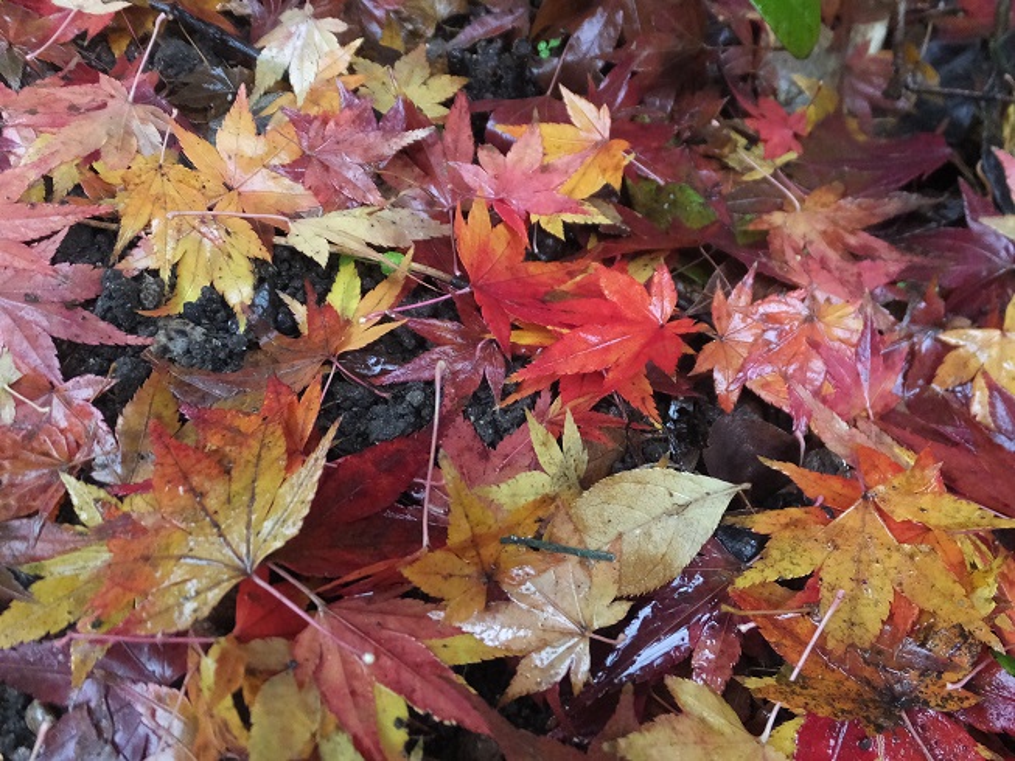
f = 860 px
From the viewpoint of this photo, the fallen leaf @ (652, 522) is 20cm away.
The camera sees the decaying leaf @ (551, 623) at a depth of 19cm.
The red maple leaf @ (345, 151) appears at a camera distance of 24cm.
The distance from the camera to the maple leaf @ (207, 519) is 18cm.
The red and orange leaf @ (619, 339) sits 22cm from the camera.
